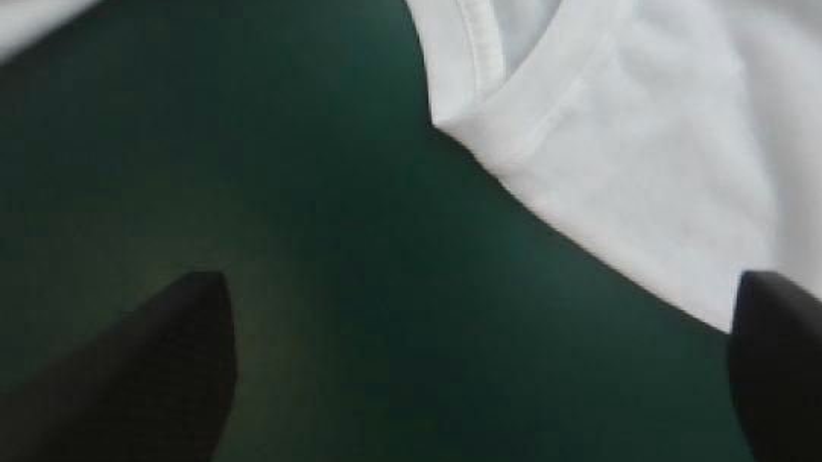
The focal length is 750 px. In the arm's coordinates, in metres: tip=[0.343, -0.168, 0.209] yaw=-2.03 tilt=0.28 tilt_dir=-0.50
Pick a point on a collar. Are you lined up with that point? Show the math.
Collar: at (540, 96)
Where the gripper would land: (480, 191)
Gap right in the image ~ 0.021 m
Gap up in the image ~ 0.030 m
Image right, in the arm's axes = (cos(yaw), sin(yaw)) = (cos(-2.03), sin(-2.03)) = (-0.443, -0.896)
Image up, in the arm's axes = (-sin(yaw), cos(yaw)) = (0.896, -0.443)
Move = gap right * image right + gap up * image up = 0.021 * (-0.443, -0.896) + 0.030 * (0.896, -0.443) = (0.018, -0.032) m
Target = tip + move = (0.343, -0.168) + (0.018, -0.032) = (0.361, -0.200) m
Distance to move = sqrt(0.018**2 + (-0.032)**2) = 0.037 m
Lined up (within 0.02 m)? 0.037 >= 0.02, so no
